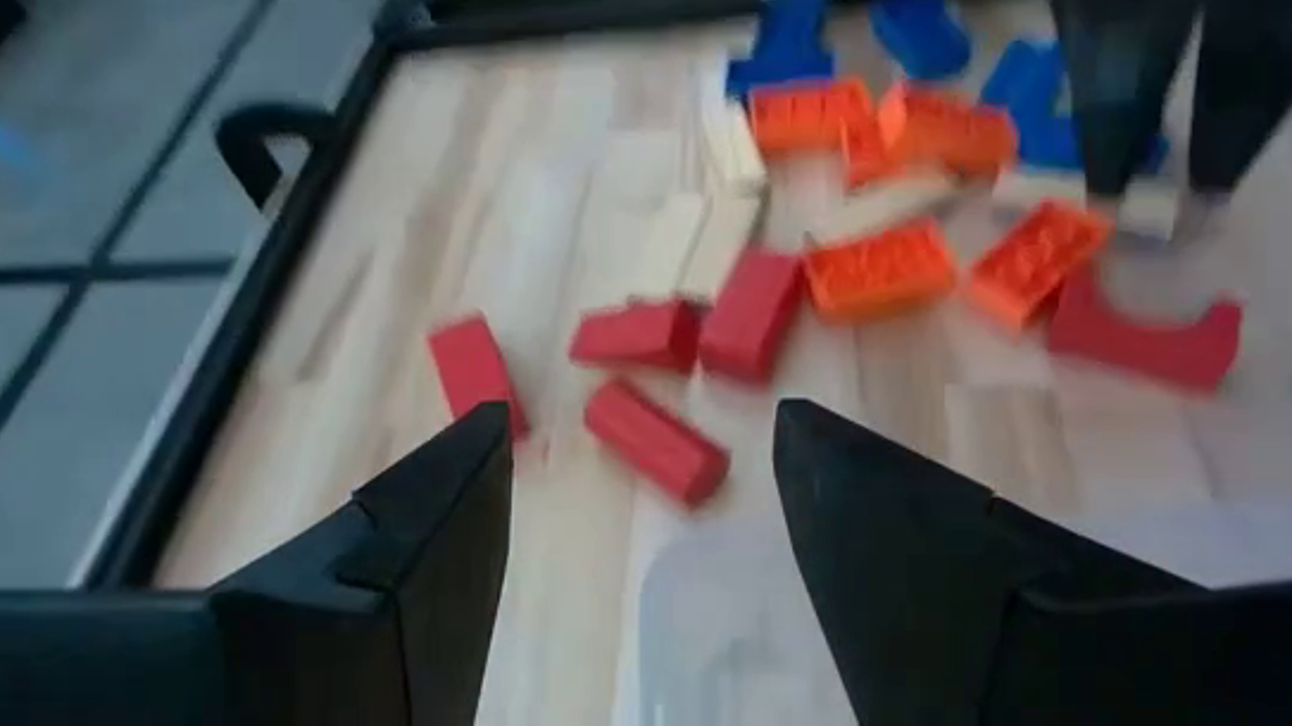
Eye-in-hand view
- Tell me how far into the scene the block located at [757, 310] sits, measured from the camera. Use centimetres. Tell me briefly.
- Roughly 35.5cm from the viewpoint.
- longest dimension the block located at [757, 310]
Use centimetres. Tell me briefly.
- around 6.5cm
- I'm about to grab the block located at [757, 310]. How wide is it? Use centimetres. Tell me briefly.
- Around 3.4cm across.
